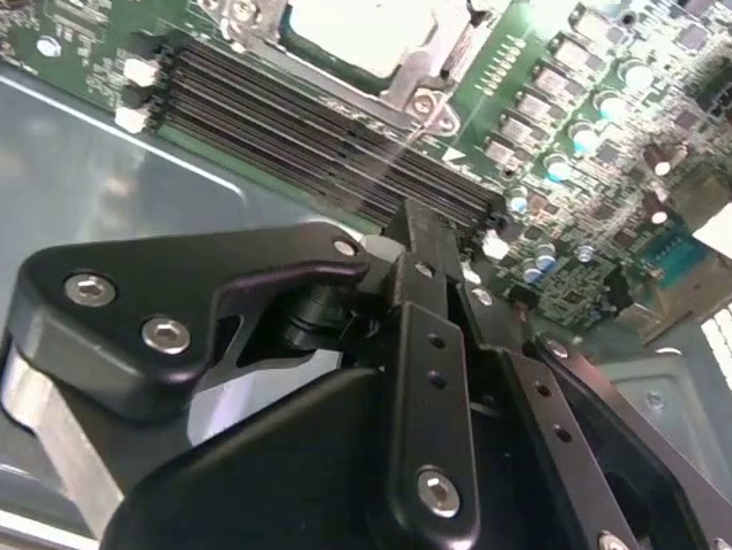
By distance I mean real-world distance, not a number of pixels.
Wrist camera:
The spot at (146, 263) and the spot at (617, 534) sit about 8 cm from each other.
The estimated distance from the spot at (74, 450) to the spot at (515, 44) is 17 cm.
From where the picture was taken, the spot at (146, 263) is about 8 cm away.
From where the picture was taken, the spot at (515, 44) is about 18 cm away.
The picture puts the spot at (74, 450) at a depth of 7 cm.
The distance from the camera to the spot at (203, 103) is 21 cm.
